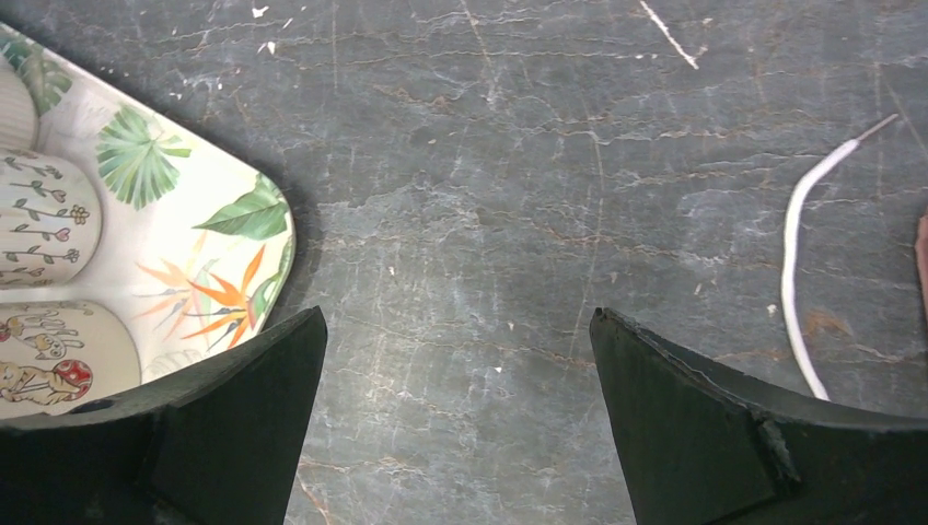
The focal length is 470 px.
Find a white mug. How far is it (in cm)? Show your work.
Location: (49, 201)
Opposite edges: (51, 156), (51, 284)
Size in pixels = 284 − 156 = 128 px
Actual size ≈ 7.9 cm
Depth = focal length × actual size ÷ size in pixels = 470 × 7.9 ÷ 128 = 29.0 cm
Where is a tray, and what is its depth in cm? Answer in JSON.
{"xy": [185, 272], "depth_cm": 29.3}
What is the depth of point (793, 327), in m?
0.213
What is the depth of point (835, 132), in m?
0.215
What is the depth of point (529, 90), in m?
0.249
